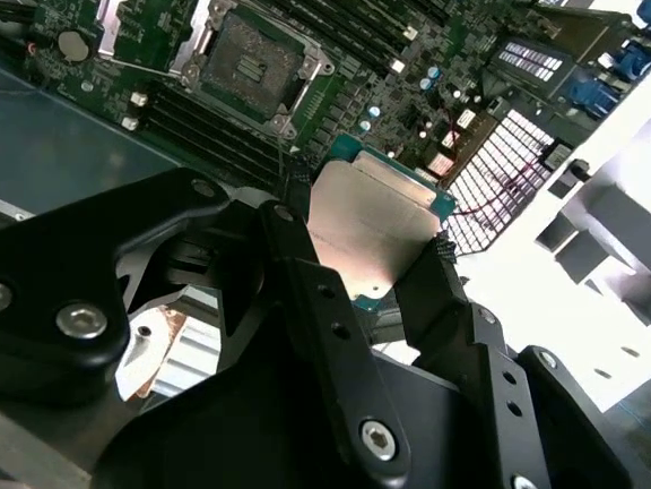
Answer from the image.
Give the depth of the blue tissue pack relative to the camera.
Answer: This photo doesn't show any blue tissue pack.
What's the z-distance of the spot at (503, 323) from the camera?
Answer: 469 millimetres.
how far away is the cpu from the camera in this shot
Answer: 146 millimetres.
